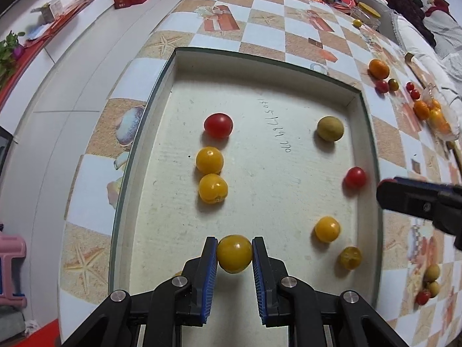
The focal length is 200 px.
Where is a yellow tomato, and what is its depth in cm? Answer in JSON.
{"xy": [212, 186], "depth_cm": 14.5}
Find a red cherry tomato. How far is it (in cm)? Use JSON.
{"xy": [219, 123], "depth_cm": 15.7}
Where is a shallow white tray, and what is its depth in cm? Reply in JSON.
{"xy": [285, 178], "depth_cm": 17.2}
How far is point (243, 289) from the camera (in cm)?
14.6
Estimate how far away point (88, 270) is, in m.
0.131
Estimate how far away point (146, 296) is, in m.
0.072
